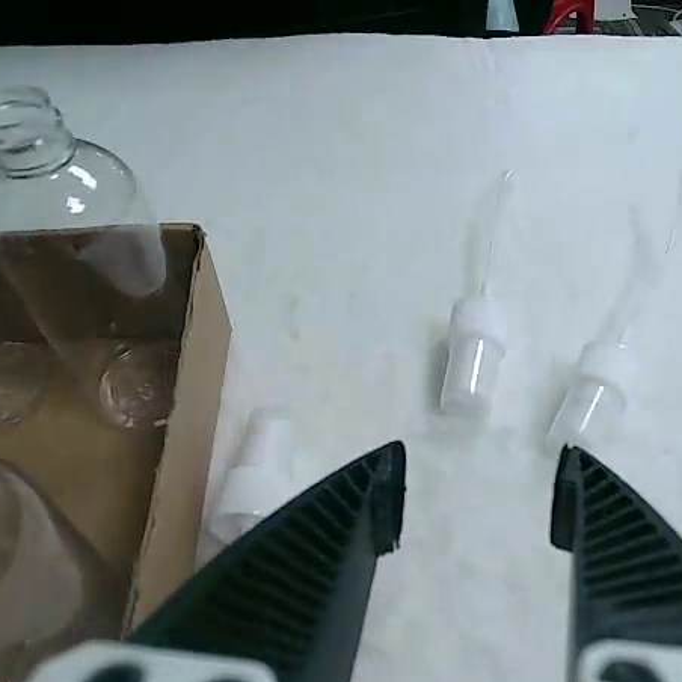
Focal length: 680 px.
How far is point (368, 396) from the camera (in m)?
0.253
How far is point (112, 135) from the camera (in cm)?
35.4
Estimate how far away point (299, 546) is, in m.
0.101
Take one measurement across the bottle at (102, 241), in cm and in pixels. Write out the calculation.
Actual size ~ 4.4 cm
Endpoints: (18, 293), (152, 211)
Apparent size = sqrt((152 - 18)**2 + (293 - 211)**2) = 157 px
